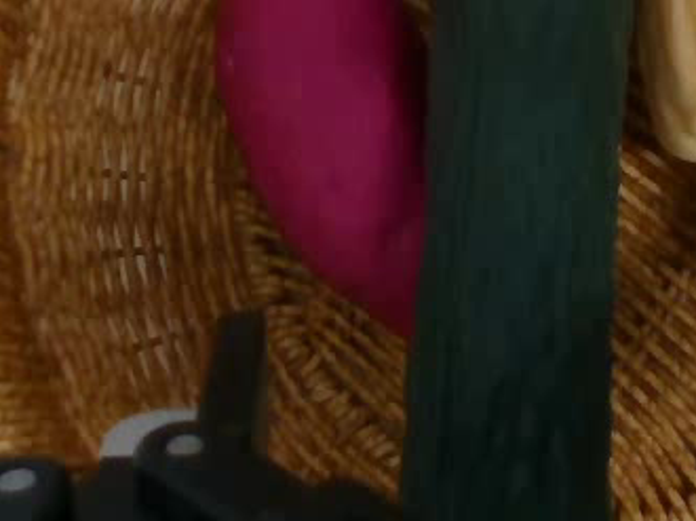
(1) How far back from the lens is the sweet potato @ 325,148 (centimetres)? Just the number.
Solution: 25.4
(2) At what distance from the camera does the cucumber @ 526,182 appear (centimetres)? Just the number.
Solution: 22.4
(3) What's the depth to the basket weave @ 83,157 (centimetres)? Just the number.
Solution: 28.8
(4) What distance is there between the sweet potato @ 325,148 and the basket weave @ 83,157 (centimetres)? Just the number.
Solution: 6.6
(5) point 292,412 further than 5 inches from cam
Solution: Yes.
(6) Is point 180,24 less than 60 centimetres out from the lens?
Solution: Yes.
